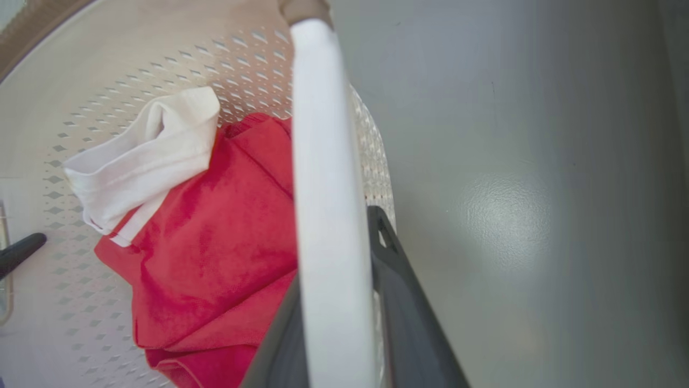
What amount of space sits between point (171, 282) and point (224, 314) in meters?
0.037

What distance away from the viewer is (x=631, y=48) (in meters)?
0.143

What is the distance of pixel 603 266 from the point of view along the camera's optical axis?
0.478 feet

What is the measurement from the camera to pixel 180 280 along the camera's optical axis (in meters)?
0.154

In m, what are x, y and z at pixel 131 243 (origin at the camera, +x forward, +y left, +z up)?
(0.164, 0.135, -0.032)

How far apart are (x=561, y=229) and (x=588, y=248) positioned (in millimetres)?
17

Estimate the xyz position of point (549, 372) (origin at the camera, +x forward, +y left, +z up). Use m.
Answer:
(0.153, -0.125, -0.108)

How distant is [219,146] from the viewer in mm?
163

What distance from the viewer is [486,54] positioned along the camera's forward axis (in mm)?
174

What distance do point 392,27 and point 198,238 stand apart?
202mm

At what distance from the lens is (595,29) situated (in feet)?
0.495

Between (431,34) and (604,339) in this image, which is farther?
(431,34)

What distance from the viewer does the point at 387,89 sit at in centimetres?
19.8

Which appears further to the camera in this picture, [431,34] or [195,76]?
[431,34]

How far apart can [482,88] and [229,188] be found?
6.93 inches

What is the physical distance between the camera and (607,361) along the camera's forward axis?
142mm
